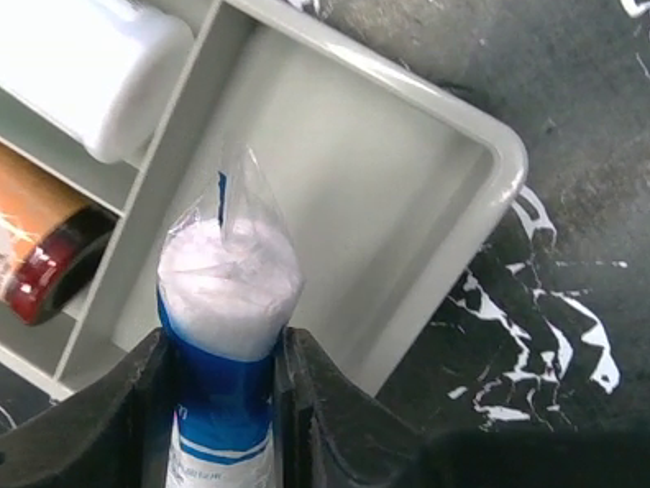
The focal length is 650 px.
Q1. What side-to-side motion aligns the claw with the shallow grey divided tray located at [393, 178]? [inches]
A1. right: 1.9 in

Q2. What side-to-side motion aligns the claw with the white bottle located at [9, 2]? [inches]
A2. left: 2.2 in

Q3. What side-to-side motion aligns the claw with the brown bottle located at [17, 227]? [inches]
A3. left: 2.5 in

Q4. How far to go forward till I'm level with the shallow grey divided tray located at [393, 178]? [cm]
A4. 6.3 cm

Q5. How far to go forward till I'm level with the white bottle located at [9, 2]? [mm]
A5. 81 mm

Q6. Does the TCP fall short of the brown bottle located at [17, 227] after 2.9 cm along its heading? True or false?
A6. true

